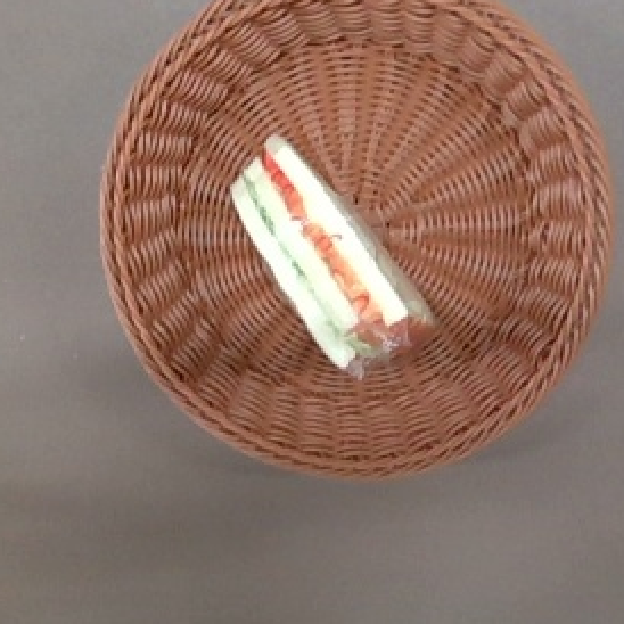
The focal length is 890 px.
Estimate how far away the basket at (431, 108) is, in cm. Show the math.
True size ≈ 28.7 cm
Edge pixels: (103, 218), (611, 218)
Size in the image = 611 - 103 = 508 px
Distance = focal length × true size / size in the image = 890 × 28.7 / 508 = 50.3 cm
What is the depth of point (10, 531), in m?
0.624
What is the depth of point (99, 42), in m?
0.527
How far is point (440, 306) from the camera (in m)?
0.554
